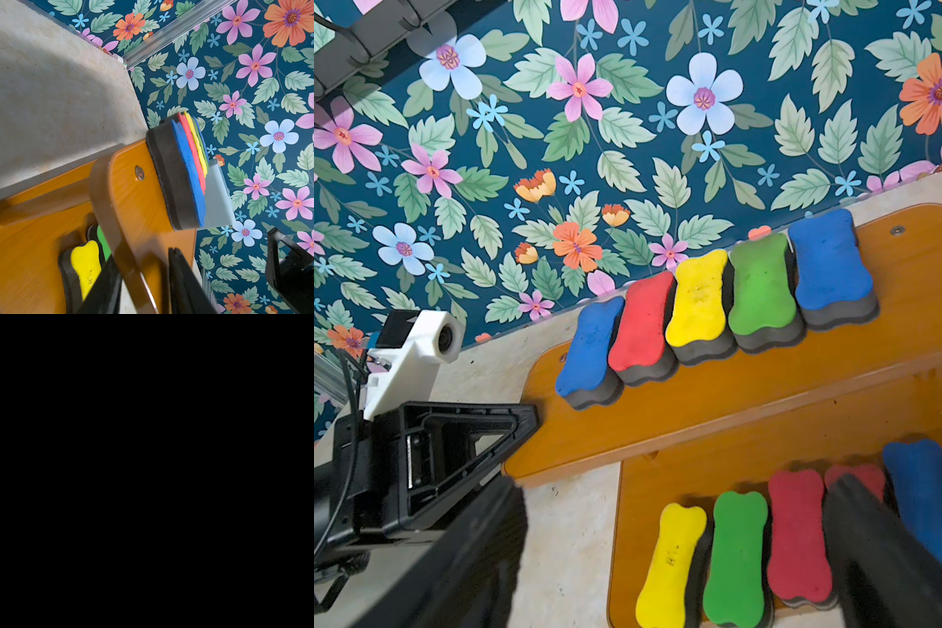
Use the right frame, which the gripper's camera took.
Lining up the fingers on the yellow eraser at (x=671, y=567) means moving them 0.004 meters to the right and 0.201 meters down.
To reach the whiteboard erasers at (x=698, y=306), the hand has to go right.
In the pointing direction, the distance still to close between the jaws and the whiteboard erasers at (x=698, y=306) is 0.137 meters.
